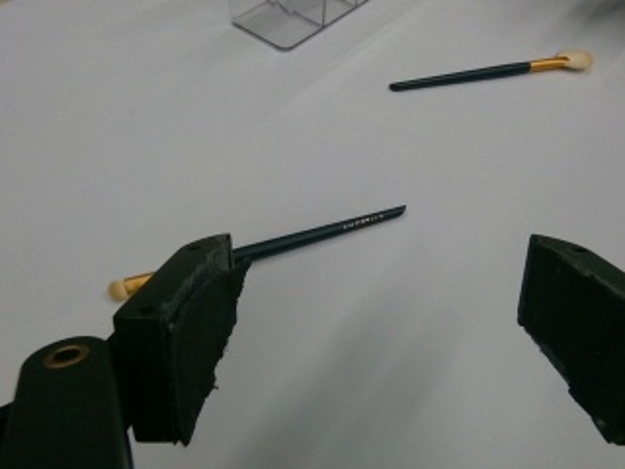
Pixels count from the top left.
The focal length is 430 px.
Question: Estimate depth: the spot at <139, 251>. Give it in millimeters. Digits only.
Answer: 216

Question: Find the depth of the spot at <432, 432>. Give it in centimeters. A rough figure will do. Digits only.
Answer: 17

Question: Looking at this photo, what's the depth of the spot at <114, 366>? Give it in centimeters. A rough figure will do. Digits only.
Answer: 7

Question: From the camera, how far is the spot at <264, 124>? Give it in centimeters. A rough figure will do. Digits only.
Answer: 27

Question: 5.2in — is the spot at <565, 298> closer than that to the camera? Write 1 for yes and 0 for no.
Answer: 1

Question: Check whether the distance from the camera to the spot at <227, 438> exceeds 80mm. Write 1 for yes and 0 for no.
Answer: 1

